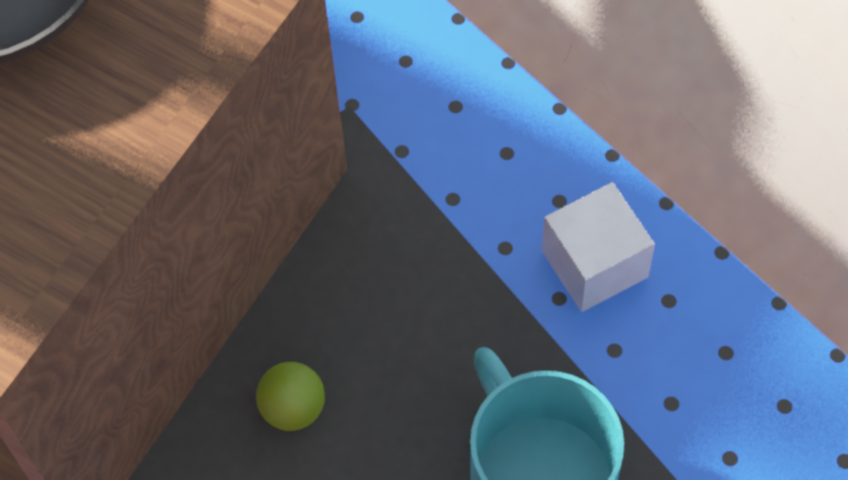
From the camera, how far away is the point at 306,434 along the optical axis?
118.8 cm

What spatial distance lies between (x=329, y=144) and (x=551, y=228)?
6.04 inches

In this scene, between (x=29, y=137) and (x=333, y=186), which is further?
(x=333, y=186)

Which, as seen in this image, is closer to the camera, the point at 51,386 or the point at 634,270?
the point at 51,386

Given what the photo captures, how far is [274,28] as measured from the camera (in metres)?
1.039

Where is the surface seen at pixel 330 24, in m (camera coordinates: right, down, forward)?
(-0.066, -0.152, 1.322)

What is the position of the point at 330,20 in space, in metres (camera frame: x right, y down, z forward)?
(-0.066, -0.155, 1.323)

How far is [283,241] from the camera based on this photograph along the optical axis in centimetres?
122.4

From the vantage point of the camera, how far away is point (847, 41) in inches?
51.23

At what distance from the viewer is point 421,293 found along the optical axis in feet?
4.032

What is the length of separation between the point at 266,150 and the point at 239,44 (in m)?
0.098

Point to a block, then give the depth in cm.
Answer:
(597,246), 118.5 cm

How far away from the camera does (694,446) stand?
1179mm

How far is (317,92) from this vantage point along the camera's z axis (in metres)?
1.145

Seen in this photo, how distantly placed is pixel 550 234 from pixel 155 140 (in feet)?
0.984

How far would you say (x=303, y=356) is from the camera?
1.212 meters

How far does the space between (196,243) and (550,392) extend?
23.5 cm

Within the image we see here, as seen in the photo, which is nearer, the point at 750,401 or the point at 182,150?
the point at 182,150
